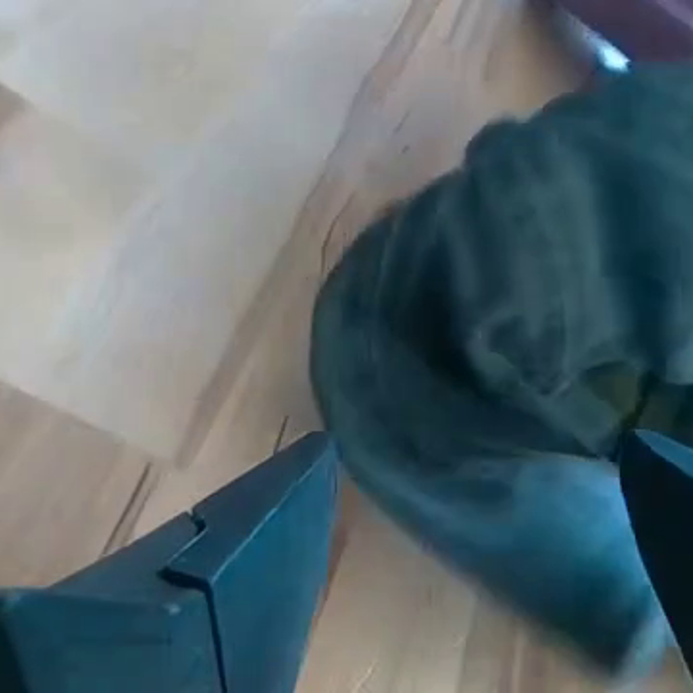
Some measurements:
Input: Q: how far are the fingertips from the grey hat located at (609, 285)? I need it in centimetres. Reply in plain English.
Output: The distance from the fingertips to the grey hat located at (609, 285) is 5.7 cm.
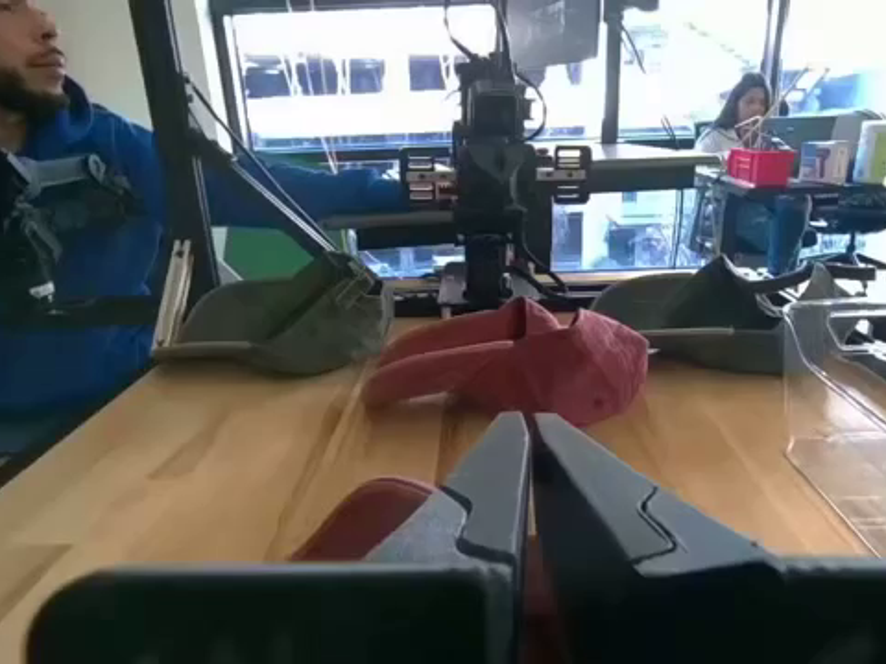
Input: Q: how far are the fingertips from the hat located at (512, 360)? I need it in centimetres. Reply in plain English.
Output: The distance from the fingertips to the hat located at (512, 360) is 35.7 cm.
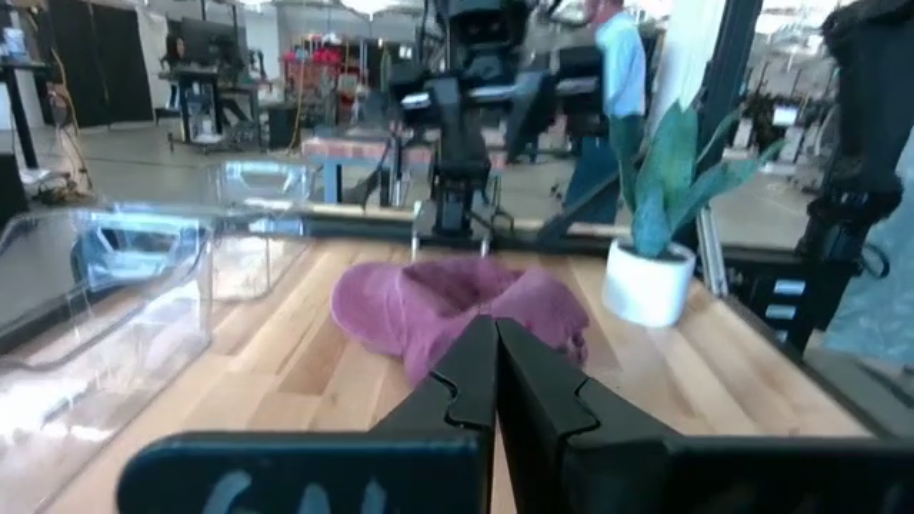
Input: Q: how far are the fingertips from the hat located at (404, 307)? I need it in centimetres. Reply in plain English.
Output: The distance from the fingertips to the hat located at (404, 307) is 30.3 cm.
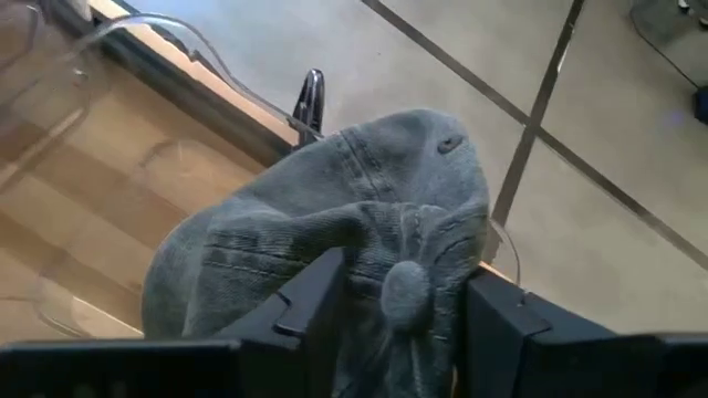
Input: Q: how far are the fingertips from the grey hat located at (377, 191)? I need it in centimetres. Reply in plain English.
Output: The distance from the fingertips to the grey hat located at (377, 191) is 2.2 cm.
